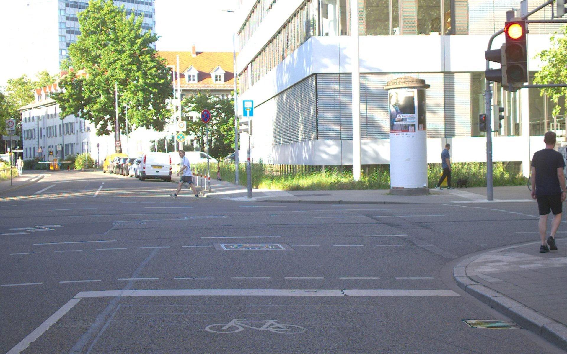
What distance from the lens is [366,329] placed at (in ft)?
30.4

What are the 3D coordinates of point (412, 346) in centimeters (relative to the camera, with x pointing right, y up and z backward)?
(109, -144, -843)

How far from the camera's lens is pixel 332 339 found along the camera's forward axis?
8.67 m

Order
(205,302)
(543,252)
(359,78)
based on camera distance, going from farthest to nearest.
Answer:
1. (359,78)
2. (543,252)
3. (205,302)

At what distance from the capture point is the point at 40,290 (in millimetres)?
12058

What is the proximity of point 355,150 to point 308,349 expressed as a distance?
1537 inches

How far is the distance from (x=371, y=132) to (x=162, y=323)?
126 ft

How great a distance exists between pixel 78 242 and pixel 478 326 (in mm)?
10403

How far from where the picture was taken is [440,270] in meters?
13.8

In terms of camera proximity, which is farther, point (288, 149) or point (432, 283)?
point (288, 149)

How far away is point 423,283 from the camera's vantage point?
12.5 metres

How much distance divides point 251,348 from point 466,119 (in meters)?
40.7

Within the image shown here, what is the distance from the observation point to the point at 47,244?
59.1ft

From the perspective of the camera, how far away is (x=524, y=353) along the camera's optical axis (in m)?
8.22

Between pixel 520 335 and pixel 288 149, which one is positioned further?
pixel 288 149

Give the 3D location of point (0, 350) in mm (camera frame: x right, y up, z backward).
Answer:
(-2304, -1445, -8287)

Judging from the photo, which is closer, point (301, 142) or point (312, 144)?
point (312, 144)

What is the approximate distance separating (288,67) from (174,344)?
51679 mm

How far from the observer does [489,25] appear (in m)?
47.8

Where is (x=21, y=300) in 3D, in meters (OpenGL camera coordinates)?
(-2.91, -1.41, -11.30)

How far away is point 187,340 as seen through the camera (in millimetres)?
8571

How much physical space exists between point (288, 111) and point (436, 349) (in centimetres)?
5427

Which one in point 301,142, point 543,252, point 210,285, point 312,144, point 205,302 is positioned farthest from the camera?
point 301,142
